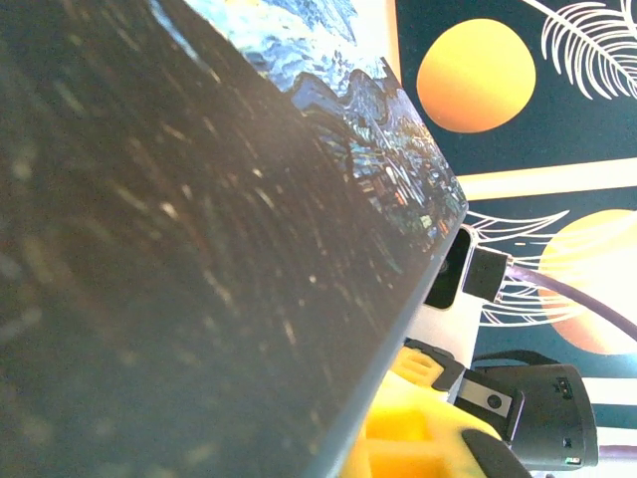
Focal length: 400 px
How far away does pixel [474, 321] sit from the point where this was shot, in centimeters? 19.7
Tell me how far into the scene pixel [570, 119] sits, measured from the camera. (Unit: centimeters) 60.4
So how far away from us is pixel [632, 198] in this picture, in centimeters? 59.4
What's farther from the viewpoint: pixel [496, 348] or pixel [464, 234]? pixel [496, 348]
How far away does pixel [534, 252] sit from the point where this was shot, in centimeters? 63.9
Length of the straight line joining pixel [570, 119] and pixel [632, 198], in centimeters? 15.3
